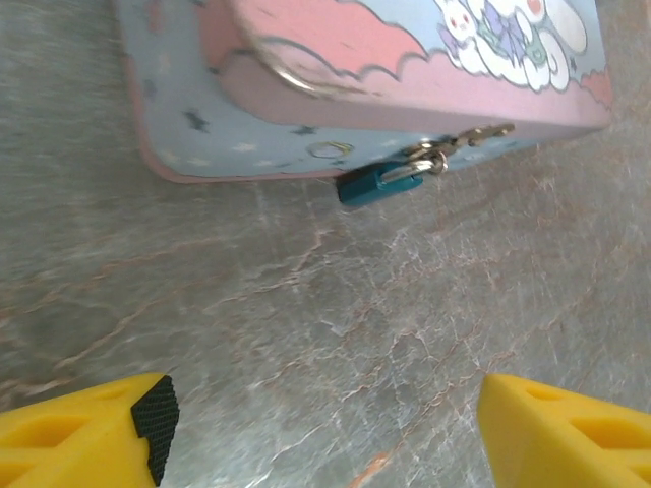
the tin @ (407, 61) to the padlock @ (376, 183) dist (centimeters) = 6
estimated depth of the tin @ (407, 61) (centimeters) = 9
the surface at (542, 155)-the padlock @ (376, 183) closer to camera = padlock @ (376, 183)
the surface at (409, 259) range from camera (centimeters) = 19
